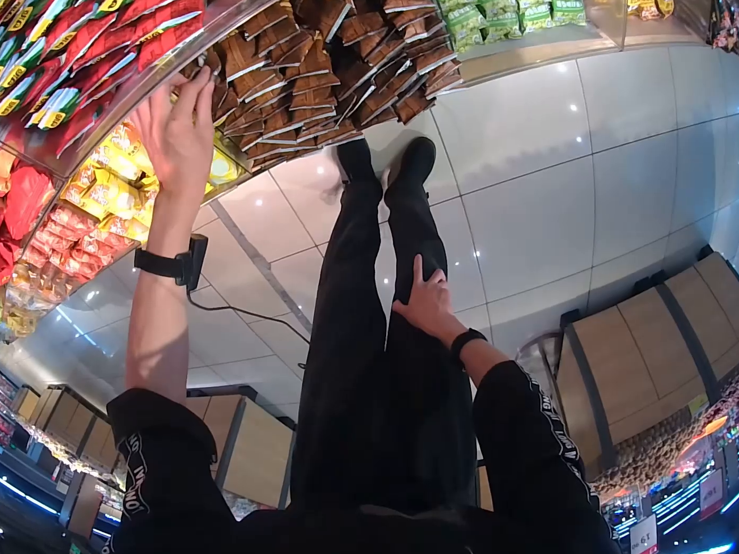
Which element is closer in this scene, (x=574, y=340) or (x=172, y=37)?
(x=172, y=37)

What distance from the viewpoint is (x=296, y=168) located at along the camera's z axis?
3.031 metres

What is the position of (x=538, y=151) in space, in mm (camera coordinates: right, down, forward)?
(636, -443, 1005)

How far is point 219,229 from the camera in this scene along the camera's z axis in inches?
51.11

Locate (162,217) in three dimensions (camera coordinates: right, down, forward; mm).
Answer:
(-215, -63, 285)

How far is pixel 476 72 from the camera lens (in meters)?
0.386

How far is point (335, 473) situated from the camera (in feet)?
1.443

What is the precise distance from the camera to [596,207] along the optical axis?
1.131 m

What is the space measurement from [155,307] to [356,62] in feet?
1.127

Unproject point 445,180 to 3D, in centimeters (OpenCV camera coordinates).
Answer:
(28.1, -34.0, 110.8)

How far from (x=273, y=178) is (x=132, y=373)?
1013 millimetres

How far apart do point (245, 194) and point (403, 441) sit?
1066mm

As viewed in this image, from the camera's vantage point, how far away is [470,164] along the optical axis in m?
1.062

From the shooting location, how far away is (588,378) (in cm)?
121.2

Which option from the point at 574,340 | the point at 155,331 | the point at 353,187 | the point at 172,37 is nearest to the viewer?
the point at 172,37

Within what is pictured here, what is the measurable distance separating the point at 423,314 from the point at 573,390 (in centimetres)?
138.0

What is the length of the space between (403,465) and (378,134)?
97.1 cm

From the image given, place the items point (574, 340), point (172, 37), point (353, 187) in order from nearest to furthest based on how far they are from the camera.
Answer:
point (172, 37) < point (353, 187) < point (574, 340)

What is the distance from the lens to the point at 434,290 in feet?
2.022

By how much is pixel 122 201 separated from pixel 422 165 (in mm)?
895

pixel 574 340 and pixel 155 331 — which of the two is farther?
pixel 574 340

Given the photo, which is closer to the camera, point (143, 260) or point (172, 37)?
point (172, 37)

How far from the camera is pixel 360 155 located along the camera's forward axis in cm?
105.9
